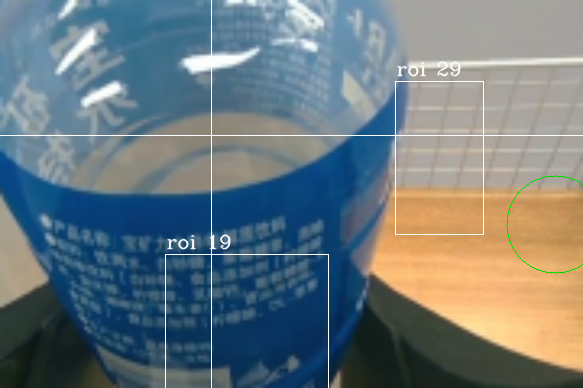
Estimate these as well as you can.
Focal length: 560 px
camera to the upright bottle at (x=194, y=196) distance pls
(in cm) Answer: 6.1 cm
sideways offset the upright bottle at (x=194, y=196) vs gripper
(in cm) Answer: left 0.2 cm
